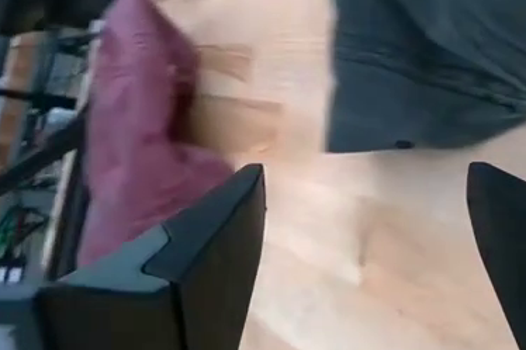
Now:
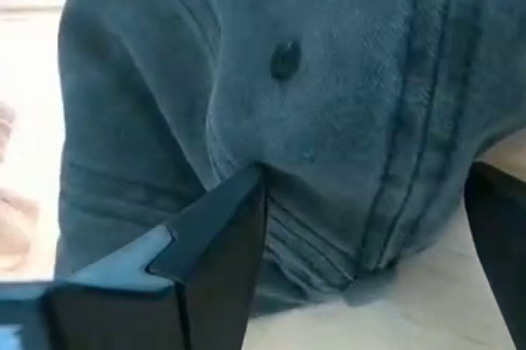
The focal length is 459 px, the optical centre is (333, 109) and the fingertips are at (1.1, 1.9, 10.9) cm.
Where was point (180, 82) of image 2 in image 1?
out of view
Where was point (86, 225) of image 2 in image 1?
[356, 73]
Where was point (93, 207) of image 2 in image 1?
[360, 59]
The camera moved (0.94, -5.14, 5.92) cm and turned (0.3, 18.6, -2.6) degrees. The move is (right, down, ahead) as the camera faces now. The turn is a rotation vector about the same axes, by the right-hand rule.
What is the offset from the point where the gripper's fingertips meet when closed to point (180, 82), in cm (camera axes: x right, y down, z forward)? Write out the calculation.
Same point in image 1: out of view, so can't triangulate
Estimated depth ≈ 11.9 cm
Right of the camera = (x − centre x) × depth ÷ focal length = (180 − 333) × 11.9 ÷ 459 = -4.0 cm
Down from the camera = (y − centre y) × depth ÷ focal length = (82 − 109) × 11.9 ÷ 459 = -0.7 cm
Offset = (right, down, depth) − fingertips = (-4.0, -0.7, 11.9) − (1.1, 1.9, 10.9) = (-5.1, -2.6, 1.0) cm
Between the fingers? no
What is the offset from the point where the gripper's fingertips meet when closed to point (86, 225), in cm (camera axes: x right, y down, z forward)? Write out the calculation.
Same point in image 1: (356, 73)
Lens distortion: small
With the camera's turn undone = (356, 73) rotated by (-0.3, -18.6, 2.6) degrees = (205, 72)
Shift in y = 72 − 225 = -153 px
Pixels from centre = 72 − 109 = -37 px
Depth = (focal length × move down − pixels from centre × move ahead) ÷ shift = (459 × (-5.14) − (-37) × 5.92) ÷ (-153) = (-2359.26 − (-219.04)) ÷ (-153) = -2140.22 ÷ (-153) = 14.0 cm
Right of the camera = (x − centre x) × depth ÷ focal length = (86 − 333) × 14.0 ÷ 459 = -7.5 cm
Down from the camera = (y − centre y) × depth ÷ focal length = (225 − 109) × 14.0 ÷ 459 = 3.5 cm
Offset = (right, down, depth) − fingertips = (-7.5, 3.5, 14.0) − (1.1, 1.9, 10.9) = (-8.6, 1.6, 3.1) cm
Between the fingers? no
